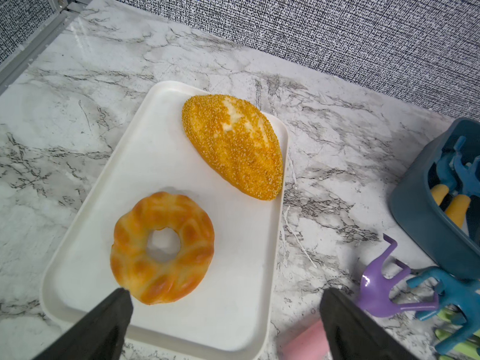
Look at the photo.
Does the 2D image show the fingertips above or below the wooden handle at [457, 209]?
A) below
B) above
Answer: A)
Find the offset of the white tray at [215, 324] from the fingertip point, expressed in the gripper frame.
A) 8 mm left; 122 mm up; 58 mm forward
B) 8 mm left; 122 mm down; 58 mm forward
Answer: B)
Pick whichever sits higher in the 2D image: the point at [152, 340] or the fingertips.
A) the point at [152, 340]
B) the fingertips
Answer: B)
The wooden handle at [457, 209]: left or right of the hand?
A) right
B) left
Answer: A)
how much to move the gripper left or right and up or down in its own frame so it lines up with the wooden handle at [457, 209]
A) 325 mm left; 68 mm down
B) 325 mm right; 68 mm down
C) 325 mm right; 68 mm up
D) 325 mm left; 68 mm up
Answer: B)
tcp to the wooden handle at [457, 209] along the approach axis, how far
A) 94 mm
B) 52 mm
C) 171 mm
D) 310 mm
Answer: C)
